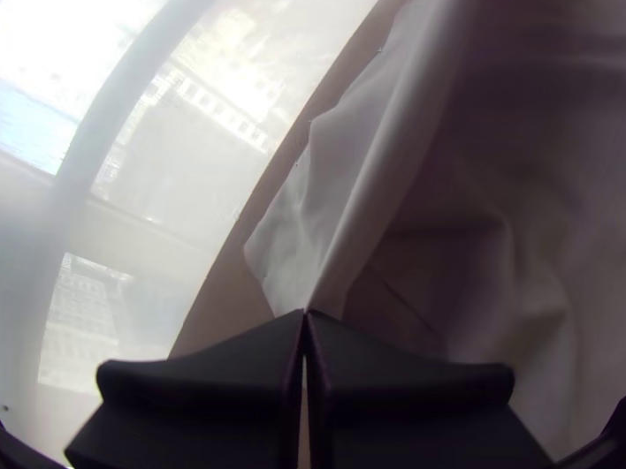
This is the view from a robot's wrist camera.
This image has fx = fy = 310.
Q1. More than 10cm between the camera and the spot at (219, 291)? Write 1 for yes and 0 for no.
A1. 1

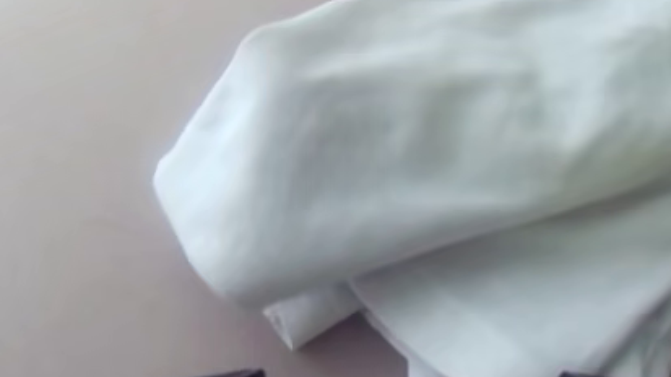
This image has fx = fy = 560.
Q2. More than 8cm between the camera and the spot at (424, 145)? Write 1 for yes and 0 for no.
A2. 1

